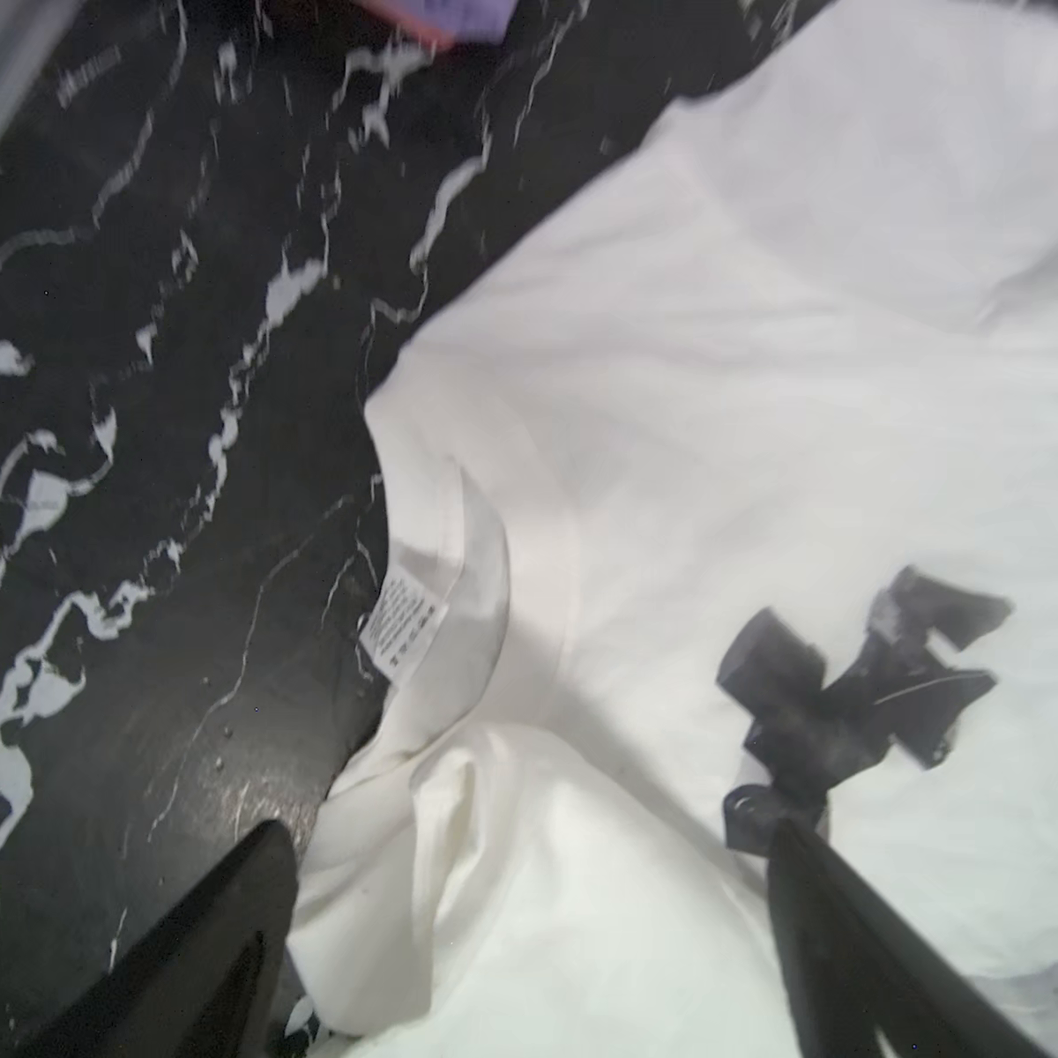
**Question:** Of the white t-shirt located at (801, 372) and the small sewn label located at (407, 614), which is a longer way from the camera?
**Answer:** the white t-shirt

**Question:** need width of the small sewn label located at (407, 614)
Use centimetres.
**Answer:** 2.3 cm

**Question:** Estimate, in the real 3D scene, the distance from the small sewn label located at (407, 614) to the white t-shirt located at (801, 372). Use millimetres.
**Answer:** 183 mm

